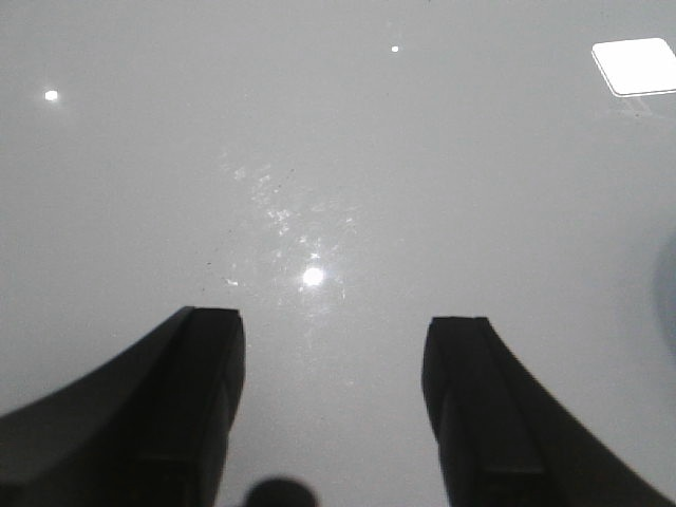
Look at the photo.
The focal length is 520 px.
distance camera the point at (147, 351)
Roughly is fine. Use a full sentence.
In this image, the depth of the point at (147, 351) is roughly 9 cm.
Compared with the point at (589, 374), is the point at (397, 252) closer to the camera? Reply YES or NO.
NO.
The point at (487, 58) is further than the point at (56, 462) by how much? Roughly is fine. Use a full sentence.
The front-to-back separation from the point at (56, 462) back to the point at (487, 58) is 40 cm.
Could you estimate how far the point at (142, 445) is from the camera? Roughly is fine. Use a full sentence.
The camera sees the point at (142, 445) at a depth of 8 cm.
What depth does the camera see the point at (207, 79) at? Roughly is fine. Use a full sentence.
The point at (207, 79) lies at roughly 48 cm from the camera.
